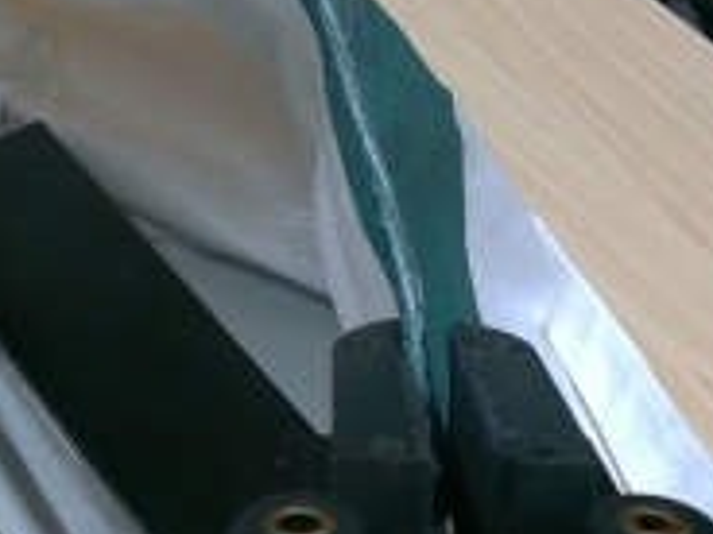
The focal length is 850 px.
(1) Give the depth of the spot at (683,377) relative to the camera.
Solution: 0.305 meters.
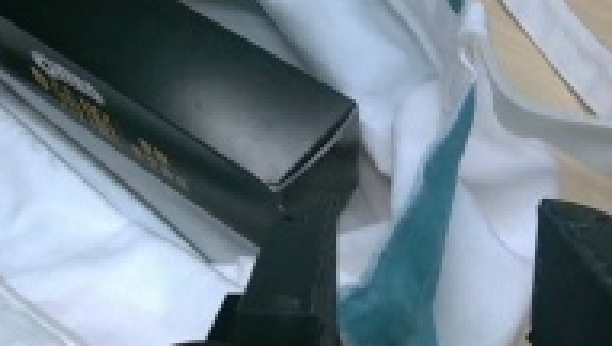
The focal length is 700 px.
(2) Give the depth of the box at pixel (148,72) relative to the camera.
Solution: 0.263 meters.
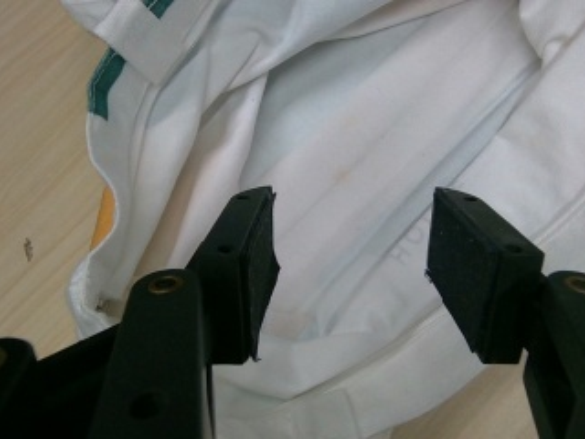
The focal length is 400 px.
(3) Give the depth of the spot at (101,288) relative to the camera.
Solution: 0.155 meters.
